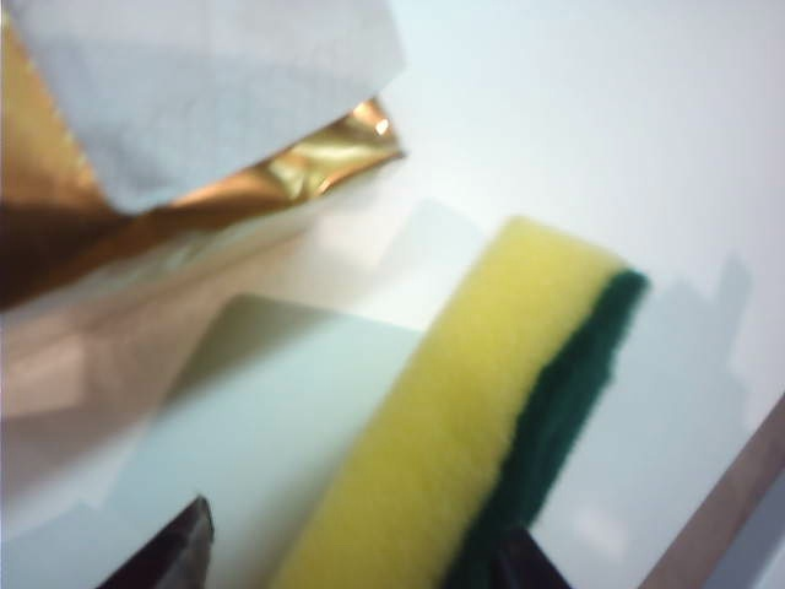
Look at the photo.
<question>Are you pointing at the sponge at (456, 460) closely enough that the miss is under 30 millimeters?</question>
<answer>no</answer>
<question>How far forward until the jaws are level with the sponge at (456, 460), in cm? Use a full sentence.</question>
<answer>Measured along the approach axis, the fingertips are short of the sponge at (456, 460) by 5.4 centimeters.</answer>
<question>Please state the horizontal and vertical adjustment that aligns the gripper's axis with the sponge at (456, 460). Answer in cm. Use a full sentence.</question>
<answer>The sideways and vertical offset from the gripper's axis to the sponge at (456, 460) is 2.4 centimeters right and 4.1 centimeters down.</answer>
